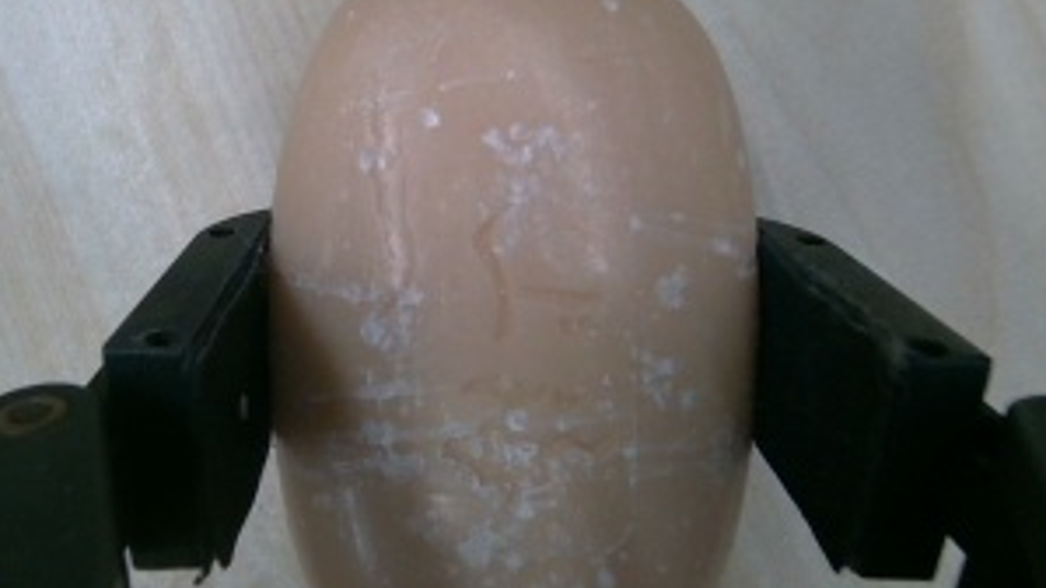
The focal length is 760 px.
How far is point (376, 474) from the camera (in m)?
0.070
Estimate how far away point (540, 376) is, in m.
0.067
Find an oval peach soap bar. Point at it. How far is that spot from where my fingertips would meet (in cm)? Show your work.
Where the fingertips would meet: pixel (488, 264), depth ≈ 11.2 cm
Oval peach soap bar: pixel (516, 218), depth ≈ 6.7 cm
Ahead = object depth − fingertip depth = 6.7 − 11.2 = -4.5 cm
Right of the fingertips ≈ -0.1 cm
Down from the fingertips ≈ -0.7 cm
Distance = √(ahead² + right² + down²) = √((-4.5)² + (-0.1)² + (-0.7)²) = 4.6 cm
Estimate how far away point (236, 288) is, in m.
0.076
